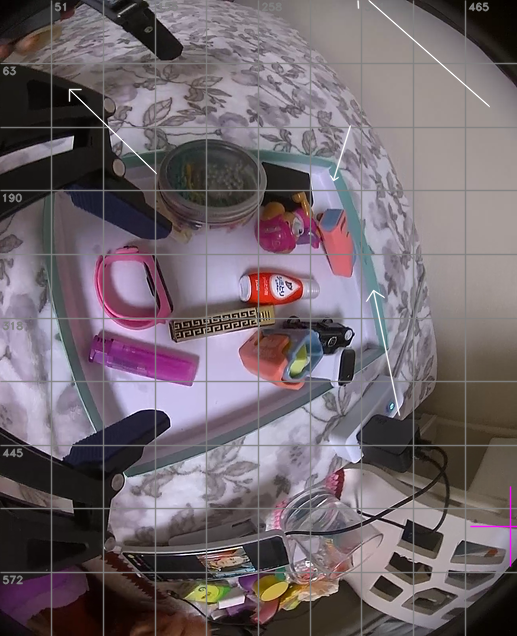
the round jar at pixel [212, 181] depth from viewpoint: 13 cm
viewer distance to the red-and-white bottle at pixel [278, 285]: 20 cm
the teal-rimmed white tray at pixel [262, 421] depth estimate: 19 cm
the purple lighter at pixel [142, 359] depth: 17 cm
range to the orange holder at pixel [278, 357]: 15 cm
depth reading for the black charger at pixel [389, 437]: 19 cm
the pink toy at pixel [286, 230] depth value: 18 cm
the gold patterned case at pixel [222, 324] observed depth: 18 cm
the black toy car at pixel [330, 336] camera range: 21 cm
